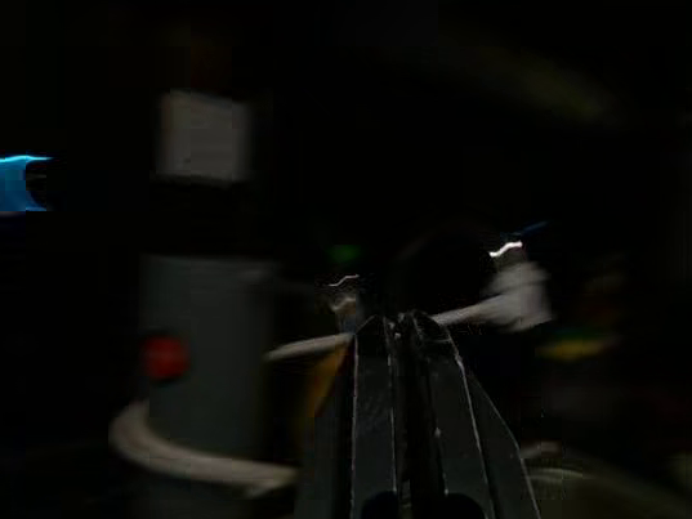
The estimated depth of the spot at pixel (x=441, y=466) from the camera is 0.070 m.
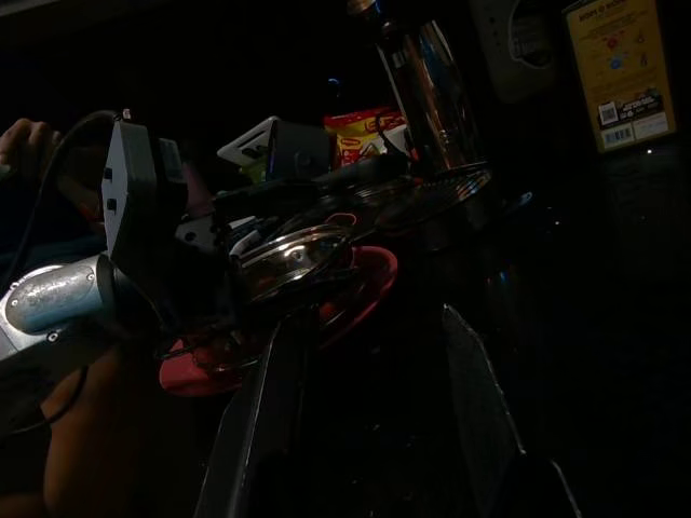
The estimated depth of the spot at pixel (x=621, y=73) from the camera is 0.403 m.
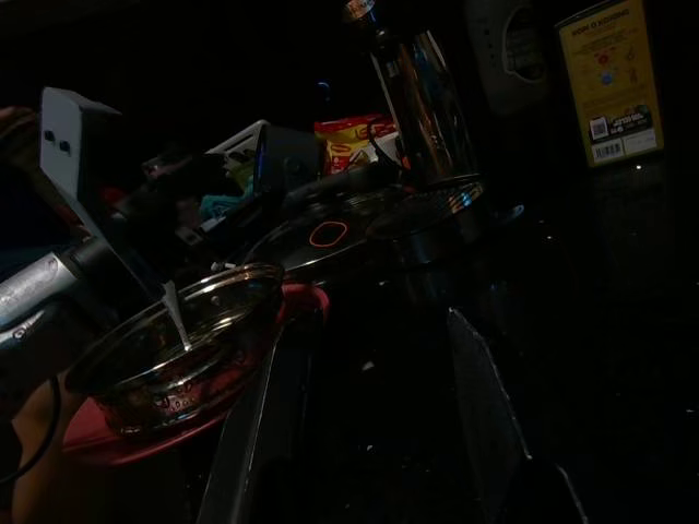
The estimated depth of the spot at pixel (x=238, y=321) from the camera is 0.279 m.
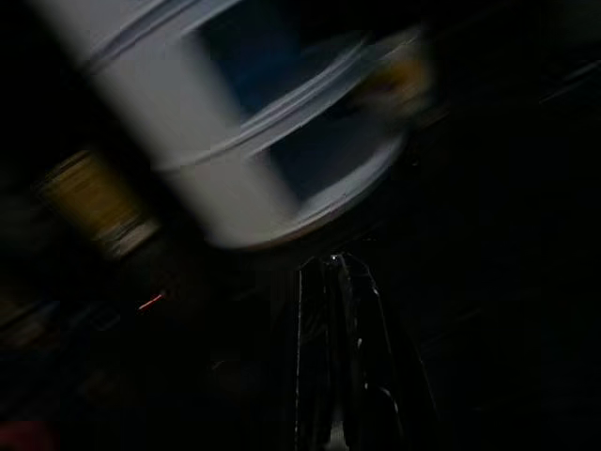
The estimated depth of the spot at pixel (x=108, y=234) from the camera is 0.529 m.
